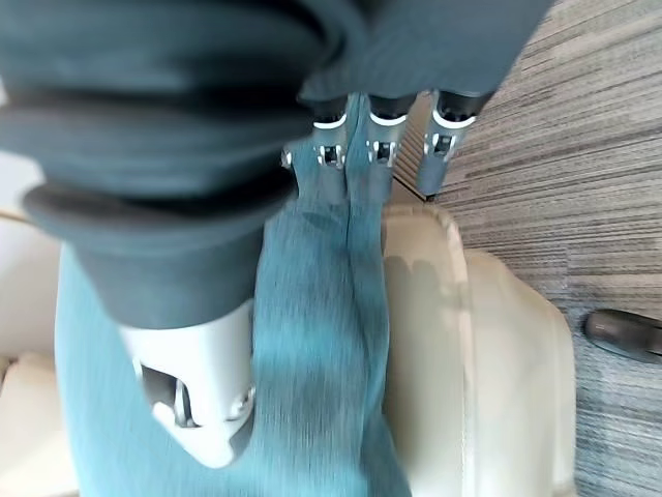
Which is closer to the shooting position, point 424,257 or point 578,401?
point 424,257

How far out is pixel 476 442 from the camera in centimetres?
22.7

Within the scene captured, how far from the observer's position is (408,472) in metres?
0.21

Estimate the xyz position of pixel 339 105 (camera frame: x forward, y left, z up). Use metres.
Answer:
(0.115, -0.008, 0.056)

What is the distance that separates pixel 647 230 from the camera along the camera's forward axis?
504 mm

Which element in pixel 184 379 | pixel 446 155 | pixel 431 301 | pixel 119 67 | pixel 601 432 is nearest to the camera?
pixel 119 67

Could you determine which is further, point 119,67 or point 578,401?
point 578,401

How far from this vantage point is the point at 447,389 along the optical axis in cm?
22.3

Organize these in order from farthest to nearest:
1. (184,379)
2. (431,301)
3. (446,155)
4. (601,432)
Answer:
(601,432)
(431,301)
(446,155)
(184,379)

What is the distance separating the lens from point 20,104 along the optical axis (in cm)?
4.2

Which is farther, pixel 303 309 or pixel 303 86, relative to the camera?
pixel 303 309

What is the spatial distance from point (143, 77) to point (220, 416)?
6.1cm

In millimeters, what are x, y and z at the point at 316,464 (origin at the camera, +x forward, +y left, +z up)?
(148, 1, -90)

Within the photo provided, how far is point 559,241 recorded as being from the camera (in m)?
0.58

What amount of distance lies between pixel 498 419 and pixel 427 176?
0.679 feet

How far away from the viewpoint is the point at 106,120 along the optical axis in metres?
0.04

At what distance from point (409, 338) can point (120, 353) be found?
0.643ft

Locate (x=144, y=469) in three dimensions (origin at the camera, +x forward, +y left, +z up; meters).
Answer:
(0.193, 0.103, -0.121)

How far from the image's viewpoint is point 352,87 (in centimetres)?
7.8

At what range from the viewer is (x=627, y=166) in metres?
0.54

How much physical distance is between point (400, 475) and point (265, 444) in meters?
0.08

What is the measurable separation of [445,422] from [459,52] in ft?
0.72

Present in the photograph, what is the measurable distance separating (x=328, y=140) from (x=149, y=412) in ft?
0.61
